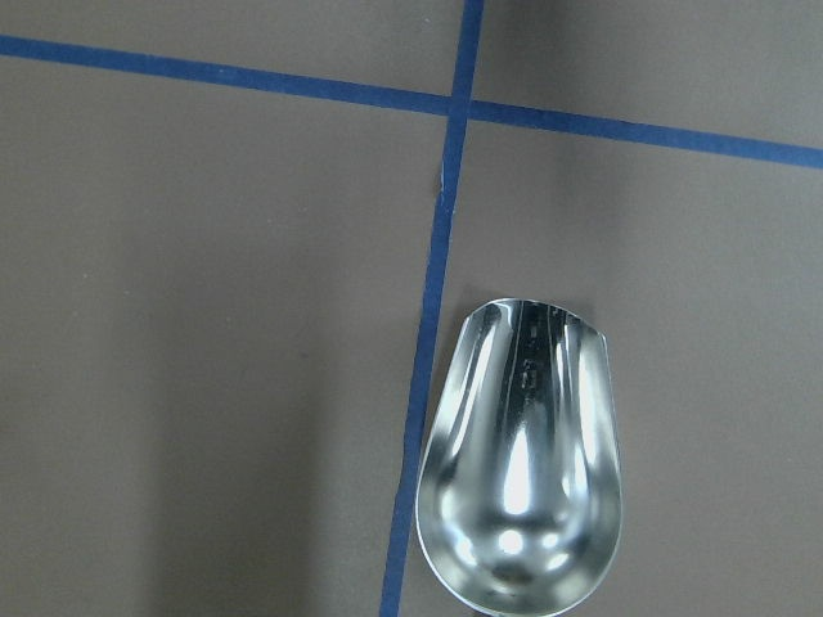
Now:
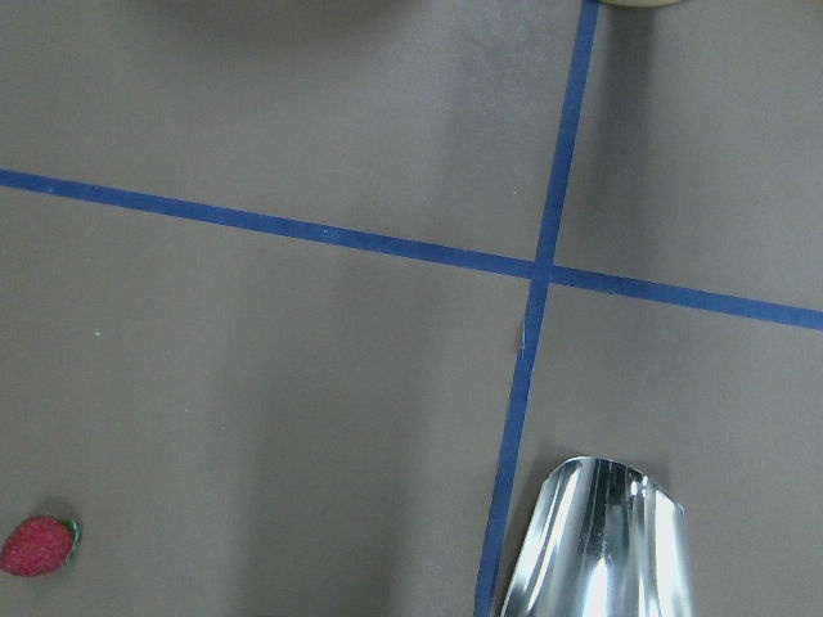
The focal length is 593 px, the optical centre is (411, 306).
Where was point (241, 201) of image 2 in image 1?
[124, 40]
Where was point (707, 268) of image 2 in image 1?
[631, 96]
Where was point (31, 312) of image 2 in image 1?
out of view
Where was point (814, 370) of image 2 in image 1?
[737, 199]
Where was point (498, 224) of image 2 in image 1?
[410, 56]
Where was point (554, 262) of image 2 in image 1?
[472, 97]
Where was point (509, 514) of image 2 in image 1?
[434, 362]
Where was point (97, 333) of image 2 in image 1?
out of view
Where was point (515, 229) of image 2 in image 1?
[428, 61]
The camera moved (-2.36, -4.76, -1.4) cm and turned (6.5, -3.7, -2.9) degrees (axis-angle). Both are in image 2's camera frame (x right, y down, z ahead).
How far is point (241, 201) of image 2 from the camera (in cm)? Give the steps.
Same point in image 1: (124, 40)
Lens distortion: small
Without the rotation = (124, 40) rotated by (-6.5, 3.7, 2.9) degrees = (192, 111)
Shift in y = 111 - 201 = -90 px
Pixels from centre = 111 - 306 = -195 px
Depth = (focal length × move down - pixels from centre × move ahead) / shift = (593 × (-4.76) - (-195) × (-1.4)) / (-90) = (-2822.68 - 273) / (-90) = -3095.68 / (-90) = 34.4 cm
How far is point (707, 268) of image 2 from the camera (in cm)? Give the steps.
Same point in image 1: (631, 96)
Lens distortion: small
Without the rotation = (631, 96) rotated by (-6.5, 3.7, 2.9) degrees = (676, 177)
Shift in y = 177 - 268 = -91 px
Pixels from centre = 177 - 306 = -129 px
Depth = (focal length × move down - pixels from centre × move ahead) / shift = (593 × (-4.76) - (-129) × (-1.4)) / (-91) = (-2822.68 - 180.6) / (-91) = -3003.28 / (-91) = 33.0 cm
